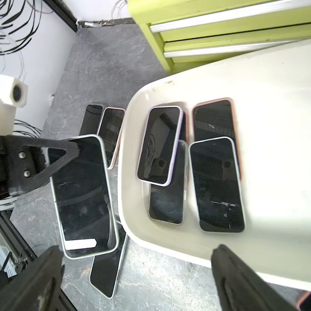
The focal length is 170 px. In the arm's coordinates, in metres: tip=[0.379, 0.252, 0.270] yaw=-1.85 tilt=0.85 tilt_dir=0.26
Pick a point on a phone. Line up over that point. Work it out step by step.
Phone: at (83, 193)
Spot straight below the gripper: (210, 218)
Error right in the image ≈ -0.136 m
Error up in the image ≈ 0.035 m
Image right, in the arm's axes = (cos(yaw), sin(yaw)) = (cos(-1.85), sin(-1.85)) = (-0.276, -0.961)
Image up, in the arm's axes = (-sin(yaw), cos(yaw)) = (0.961, -0.276)
Move = error right × image right + error up × image up = -0.136 × (-0.276, -0.961) + 0.035 × (0.961, -0.276) = (0.071, 0.121) m
New position = tip + move = (0.379, 0.252) + (0.071, 0.121) = (0.450, 0.373) m
Length of the move = √(0.071² + 0.121²) = 0.140 m
Already lined up (within 0.02 m)? 0.140 ≥ 0.02, so no
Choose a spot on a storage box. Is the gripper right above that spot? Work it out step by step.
Storage box: at (298, 129)
Spot straight below the gripper: (210, 218)
Error right in the image ≈ 0.138 m
Error up in the image ≈ 0.130 m
Image right, in the arm's axes = (cos(yaw), sin(yaw)) = (cos(-1.85), sin(-1.85)) = (-0.276, -0.961)
Image up, in the arm's axes = (-sin(yaw), cos(yaw)) = (0.961, -0.276)
Move = error right × image right + error up × image up = 0.138 × (-0.276, -0.961) + 0.130 × (0.961, -0.276) = (0.087, -0.168) m
New position = tip + move = (0.379, 0.252) + (0.087, -0.168) = (0.466, 0.084) m
Length of the move = √(0.087² + (-0.168)²) = 0.189 m
Lined up (within 0.02 m)? 0.189 ≥ 0.02, so no
